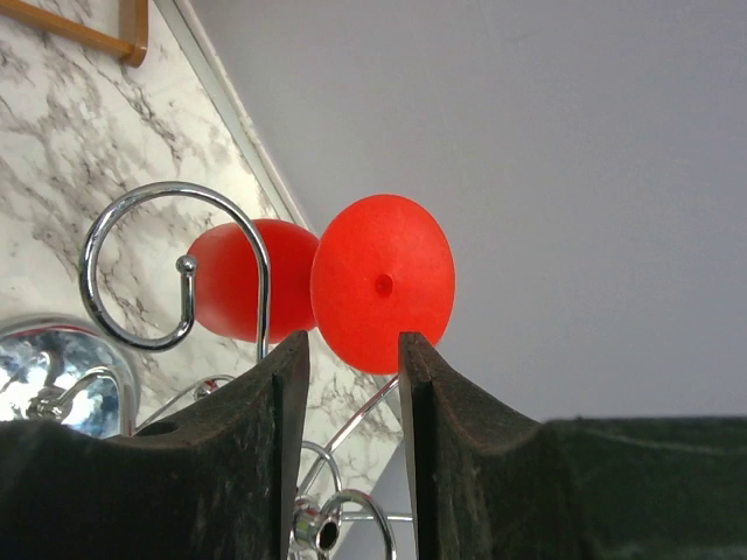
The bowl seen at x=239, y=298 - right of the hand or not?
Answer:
no
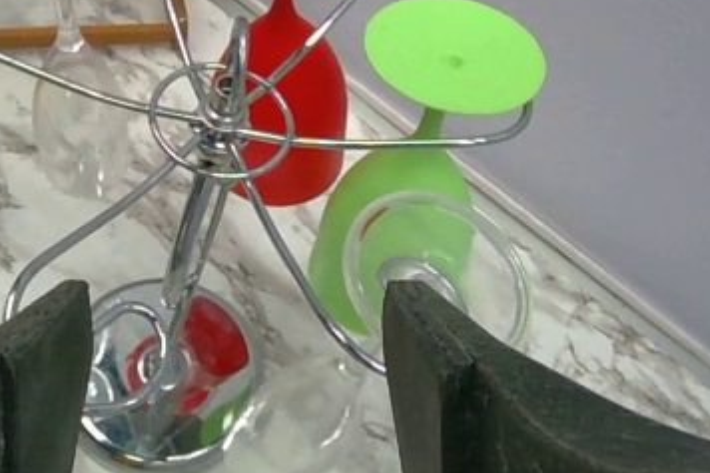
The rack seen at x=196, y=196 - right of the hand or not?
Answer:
no
